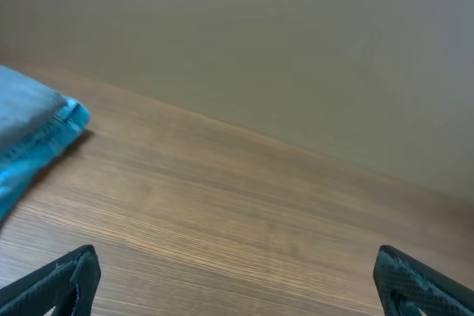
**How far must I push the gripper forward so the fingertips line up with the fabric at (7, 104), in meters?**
The fabric at (7, 104) is 0.218 m ahead.

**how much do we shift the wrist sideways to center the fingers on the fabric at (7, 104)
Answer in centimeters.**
24.2 cm to the left or so.

